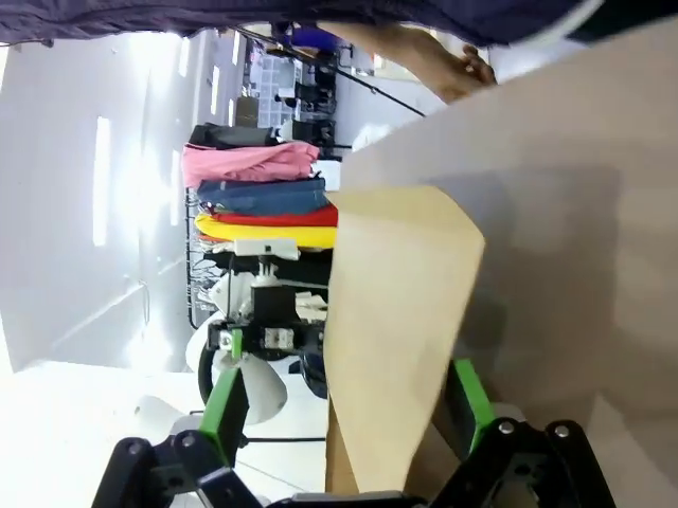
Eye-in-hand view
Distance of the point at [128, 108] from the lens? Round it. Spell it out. Three hundred twenty-seven centimetres.
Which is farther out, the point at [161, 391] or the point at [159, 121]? The point at [159, 121].
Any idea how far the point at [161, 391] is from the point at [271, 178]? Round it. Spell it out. One hundred twenty-two centimetres.
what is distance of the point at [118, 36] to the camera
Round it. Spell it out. Two hundred seventy centimetres.
